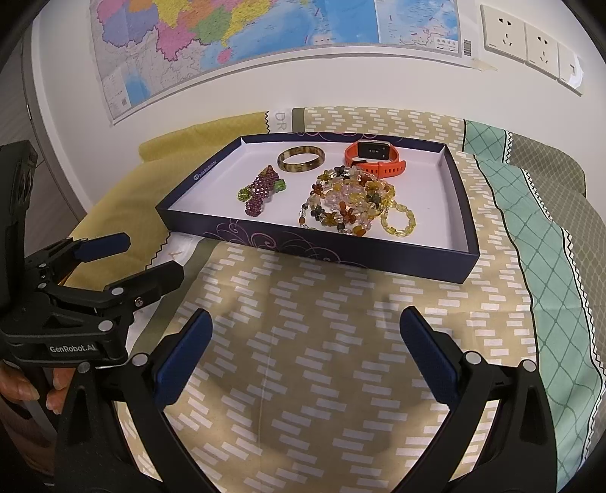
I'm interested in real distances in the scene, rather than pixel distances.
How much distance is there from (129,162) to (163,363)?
0.83 meters

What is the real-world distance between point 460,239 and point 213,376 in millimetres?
202

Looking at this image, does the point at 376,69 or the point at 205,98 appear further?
the point at 205,98

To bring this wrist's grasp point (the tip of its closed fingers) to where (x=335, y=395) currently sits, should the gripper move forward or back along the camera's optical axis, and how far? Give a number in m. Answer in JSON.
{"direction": "back", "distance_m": 0.022}

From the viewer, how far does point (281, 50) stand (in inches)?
11.46

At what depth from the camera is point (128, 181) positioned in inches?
15.66

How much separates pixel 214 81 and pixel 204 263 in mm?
391

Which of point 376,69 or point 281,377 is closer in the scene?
point 281,377

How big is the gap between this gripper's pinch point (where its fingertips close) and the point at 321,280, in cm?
3.7

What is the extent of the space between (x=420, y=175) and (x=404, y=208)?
7.6 centimetres

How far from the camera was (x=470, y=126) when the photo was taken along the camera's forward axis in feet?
0.88

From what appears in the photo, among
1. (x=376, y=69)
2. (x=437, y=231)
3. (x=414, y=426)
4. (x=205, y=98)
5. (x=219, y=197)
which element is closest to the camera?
(x=414, y=426)

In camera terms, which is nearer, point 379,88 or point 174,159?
point 379,88

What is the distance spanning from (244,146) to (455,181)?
29.7cm

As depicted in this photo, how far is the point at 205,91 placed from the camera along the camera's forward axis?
37.6 centimetres

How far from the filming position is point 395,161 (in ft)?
0.76

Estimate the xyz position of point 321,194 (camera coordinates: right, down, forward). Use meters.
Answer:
(0.015, -0.046, 0.214)

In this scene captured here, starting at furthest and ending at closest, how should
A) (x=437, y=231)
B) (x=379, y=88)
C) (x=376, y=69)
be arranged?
(x=379, y=88) → (x=376, y=69) → (x=437, y=231)

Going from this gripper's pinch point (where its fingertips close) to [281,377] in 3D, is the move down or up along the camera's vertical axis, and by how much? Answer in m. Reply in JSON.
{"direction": "down", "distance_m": 0.040}

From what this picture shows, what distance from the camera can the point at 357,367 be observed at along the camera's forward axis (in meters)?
0.12

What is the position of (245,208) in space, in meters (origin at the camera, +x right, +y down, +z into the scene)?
(-0.062, -0.037, 0.233)

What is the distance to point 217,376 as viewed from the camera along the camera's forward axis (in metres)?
0.12

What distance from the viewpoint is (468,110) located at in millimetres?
266

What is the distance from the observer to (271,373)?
0.12 meters

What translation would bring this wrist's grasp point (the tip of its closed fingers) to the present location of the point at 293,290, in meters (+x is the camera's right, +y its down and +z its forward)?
(-0.009, -0.004, 0.031)

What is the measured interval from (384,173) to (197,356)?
0.772ft

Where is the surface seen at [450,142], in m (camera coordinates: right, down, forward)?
(0.235, -0.163, 0.298)
